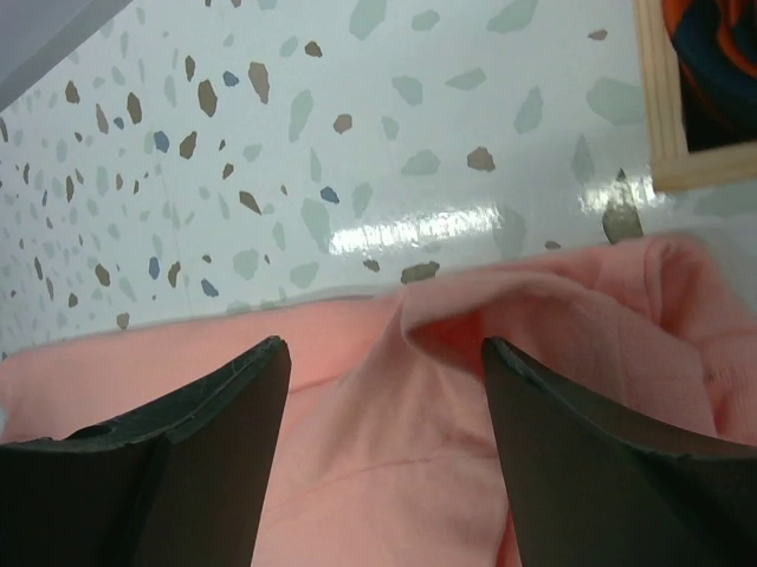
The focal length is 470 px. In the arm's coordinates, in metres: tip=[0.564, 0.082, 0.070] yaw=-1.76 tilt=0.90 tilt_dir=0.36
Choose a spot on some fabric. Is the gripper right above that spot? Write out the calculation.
Fabric: pixel (387, 475)
Where the gripper would land: (404, 338)
Offset right in the picture ≈ -0.014 m
Offset up in the picture ≈ -0.060 m
Picture right, in the arm's axes = (cos(yaw), sin(yaw)) = (cos(-1.76), sin(-1.76)) = (-0.188, -0.982)
Picture up, in the arm's axes = (-sin(yaw), cos(yaw)) = (0.982, -0.188)
Move = offset right * picture right + offset up * picture up = -0.014 * (-0.188, -0.982) + (-0.060) * (0.982, -0.188) = (-0.056, 0.025) m
New position = tip + move = (0.564, 0.082) + (-0.056, 0.025) = (0.508, 0.107) m
Length of the move = sqrt((-0.056)^2 + 0.025^2) = 0.061 m
Lined up (within 0.02 m)? 0.061 >= 0.02, so no
